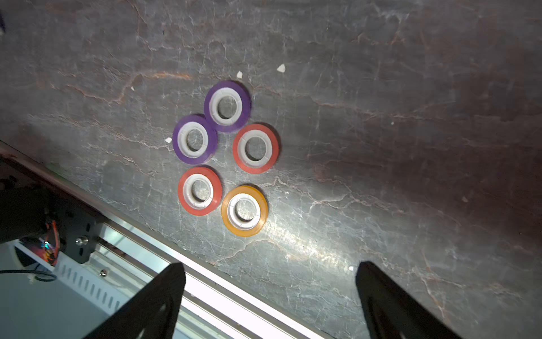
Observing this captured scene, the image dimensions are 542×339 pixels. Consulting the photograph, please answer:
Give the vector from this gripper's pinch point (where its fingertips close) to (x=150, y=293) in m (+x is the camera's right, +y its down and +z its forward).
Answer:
(-0.045, -0.006, -0.024)

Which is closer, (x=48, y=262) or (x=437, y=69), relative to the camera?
(x=437, y=69)

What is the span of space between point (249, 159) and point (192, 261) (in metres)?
0.143

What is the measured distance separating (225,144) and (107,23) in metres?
0.220

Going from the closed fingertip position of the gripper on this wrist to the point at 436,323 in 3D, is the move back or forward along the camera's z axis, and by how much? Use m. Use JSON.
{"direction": "back", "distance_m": 0.041}

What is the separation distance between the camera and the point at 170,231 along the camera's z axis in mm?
245

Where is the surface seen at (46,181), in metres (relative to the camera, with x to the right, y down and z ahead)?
(-0.324, 0.022, 0.278)

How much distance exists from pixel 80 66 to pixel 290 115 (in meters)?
0.294

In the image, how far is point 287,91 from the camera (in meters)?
0.209

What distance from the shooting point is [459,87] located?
0.180 meters

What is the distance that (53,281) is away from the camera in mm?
283

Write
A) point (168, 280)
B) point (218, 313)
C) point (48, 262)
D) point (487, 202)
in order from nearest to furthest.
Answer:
point (168, 280) < point (487, 202) < point (218, 313) < point (48, 262)

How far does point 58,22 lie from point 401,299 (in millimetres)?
453

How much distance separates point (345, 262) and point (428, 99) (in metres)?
0.175

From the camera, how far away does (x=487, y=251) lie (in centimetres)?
18.2

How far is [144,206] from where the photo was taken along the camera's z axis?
0.822ft

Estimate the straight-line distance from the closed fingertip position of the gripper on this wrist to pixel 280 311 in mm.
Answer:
168

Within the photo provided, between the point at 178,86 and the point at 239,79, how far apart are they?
7.9 centimetres

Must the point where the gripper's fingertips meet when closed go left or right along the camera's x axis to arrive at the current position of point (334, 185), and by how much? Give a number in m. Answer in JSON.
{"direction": "right", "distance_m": 0.072}

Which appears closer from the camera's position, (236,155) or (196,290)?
(236,155)

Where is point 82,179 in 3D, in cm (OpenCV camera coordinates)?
(-26.1, 1.8, 26.7)

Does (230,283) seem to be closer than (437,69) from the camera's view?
No

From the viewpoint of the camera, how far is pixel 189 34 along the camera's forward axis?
8.96 inches

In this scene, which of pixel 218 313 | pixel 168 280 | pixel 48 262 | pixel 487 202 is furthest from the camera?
pixel 48 262

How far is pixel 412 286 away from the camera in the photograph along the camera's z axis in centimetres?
19.6

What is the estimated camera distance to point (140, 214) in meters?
0.252

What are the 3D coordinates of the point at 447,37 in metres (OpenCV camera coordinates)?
(0.171, -0.113, 0.179)
